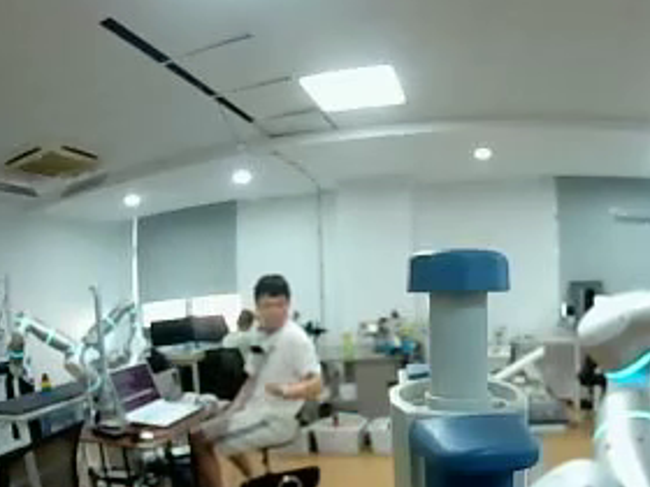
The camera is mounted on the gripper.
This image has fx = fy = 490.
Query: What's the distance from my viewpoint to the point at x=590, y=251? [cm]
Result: Around 487.1 centimetres.
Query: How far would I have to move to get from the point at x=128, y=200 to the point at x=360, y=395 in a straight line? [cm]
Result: Around 344.3 centimetres.
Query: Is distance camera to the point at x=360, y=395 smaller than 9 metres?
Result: Yes.
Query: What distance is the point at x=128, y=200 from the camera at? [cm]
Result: Around 535.0 centimetres.
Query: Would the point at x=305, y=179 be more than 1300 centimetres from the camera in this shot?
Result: No.
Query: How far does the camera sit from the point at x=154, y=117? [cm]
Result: Around 340.9 centimetres.
